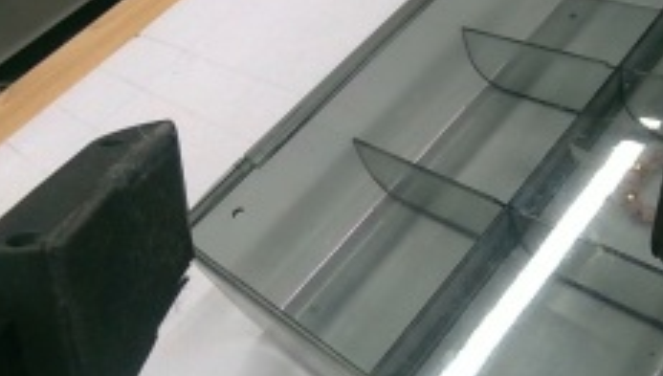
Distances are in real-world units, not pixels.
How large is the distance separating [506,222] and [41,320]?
4.78 inches

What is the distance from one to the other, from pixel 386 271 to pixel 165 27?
0.745 ft

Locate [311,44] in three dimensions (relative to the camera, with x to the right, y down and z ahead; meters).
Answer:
(-0.009, -0.067, 0.293)

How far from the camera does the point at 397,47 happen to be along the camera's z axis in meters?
0.199

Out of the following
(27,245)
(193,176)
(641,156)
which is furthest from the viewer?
(193,176)

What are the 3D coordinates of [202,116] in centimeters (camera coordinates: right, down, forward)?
(-5.7, -3.2, 28.5)

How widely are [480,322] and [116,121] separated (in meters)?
0.211

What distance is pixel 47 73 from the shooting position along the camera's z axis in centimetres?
41.1

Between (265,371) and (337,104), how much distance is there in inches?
3.25

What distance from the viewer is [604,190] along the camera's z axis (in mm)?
179

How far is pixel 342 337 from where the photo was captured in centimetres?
18.2

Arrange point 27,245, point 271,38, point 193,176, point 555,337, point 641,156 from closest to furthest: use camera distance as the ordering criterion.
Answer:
1. point 27,245
2. point 555,337
3. point 641,156
4. point 193,176
5. point 271,38

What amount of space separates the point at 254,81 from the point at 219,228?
0.428ft

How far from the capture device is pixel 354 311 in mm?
187

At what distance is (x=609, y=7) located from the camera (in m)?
0.234

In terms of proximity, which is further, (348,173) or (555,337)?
(348,173)

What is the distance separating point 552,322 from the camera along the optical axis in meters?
0.160

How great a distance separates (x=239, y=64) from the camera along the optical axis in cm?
30.2

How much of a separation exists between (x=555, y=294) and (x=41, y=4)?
164.7cm

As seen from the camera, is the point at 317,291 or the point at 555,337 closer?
the point at 555,337

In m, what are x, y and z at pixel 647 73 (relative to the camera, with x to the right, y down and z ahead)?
(0.099, -0.036, 0.186)

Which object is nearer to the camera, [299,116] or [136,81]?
[299,116]

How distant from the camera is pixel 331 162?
0.639 feet
